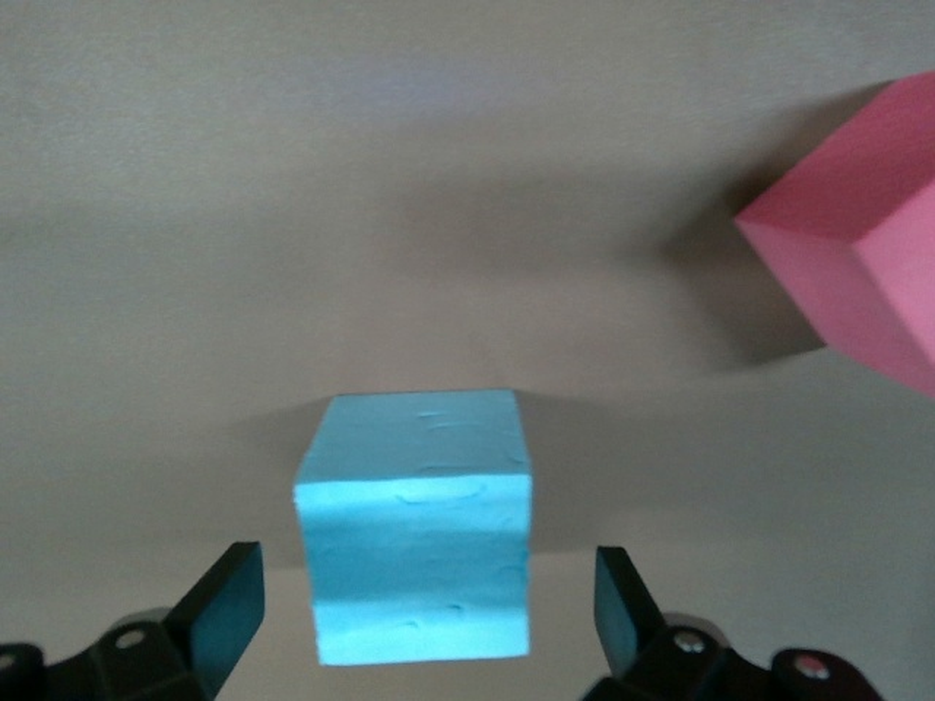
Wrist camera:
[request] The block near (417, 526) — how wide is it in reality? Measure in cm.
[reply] about 6.0 centimetres
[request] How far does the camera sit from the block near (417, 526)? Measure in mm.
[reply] about 147 millimetres
